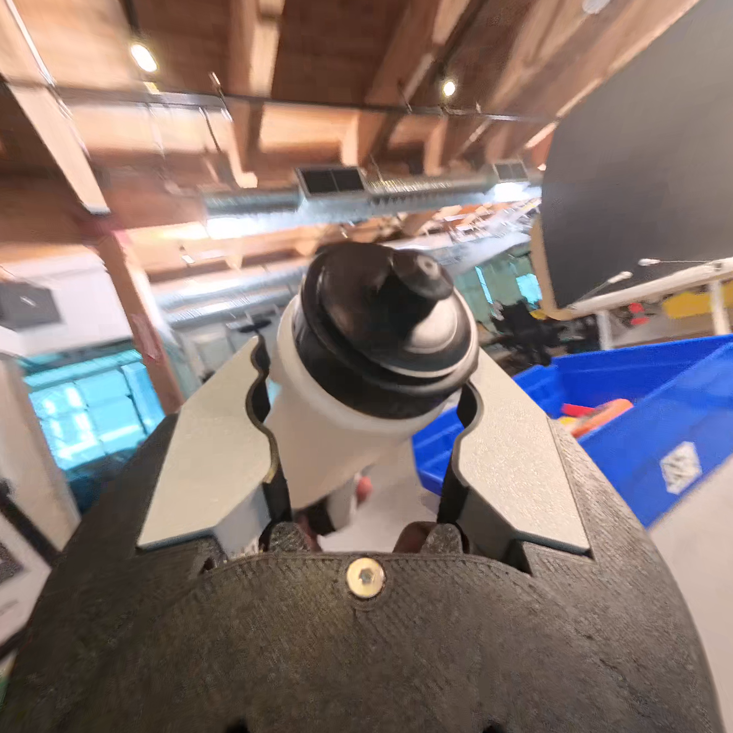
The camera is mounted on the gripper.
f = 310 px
Input: Taking depth into account, what's the distance between the spot at pixel (x=564, y=471) and the spot at pixel (x=214, y=396)?
Output: Taking depth into account, the spot at pixel (x=564, y=471) and the spot at pixel (x=214, y=396) are 98 millimeters apart.
Input: From where this photo was taken, how far away is the spot at pixel (x=416, y=374)?
Output: The depth of the spot at pixel (x=416, y=374) is 92 millimeters.
Input: Tell me which of the spot at pixel (x=309, y=10) and the spot at pixel (x=99, y=287) is more distant from the lens.
Output: Of the pair the spot at pixel (x=309, y=10) and the spot at pixel (x=99, y=287), the one farther out is the spot at pixel (x=99, y=287).
Input: Could you figure out which of the spot at pixel (x=564, y=471) and the spot at pixel (x=214, y=396) is farther away?
Output: In terms of distance to the camera, between the spot at pixel (x=564, y=471) and the spot at pixel (x=214, y=396) the larger belongs to the spot at pixel (x=214, y=396).
Input: Find how much deeper the spot at pixel (x=143, y=291) is than the spot at pixel (x=118, y=483) in this image.
Output: In this image, the spot at pixel (x=143, y=291) is behind the spot at pixel (x=118, y=483) by roughly 3050 millimeters.
Input: what's the real distance the spot at pixel (x=309, y=10) to the spot at pixel (x=143, y=291)
Output: As the crow flies, the spot at pixel (x=309, y=10) to the spot at pixel (x=143, y=291) is 2707 millimeters.
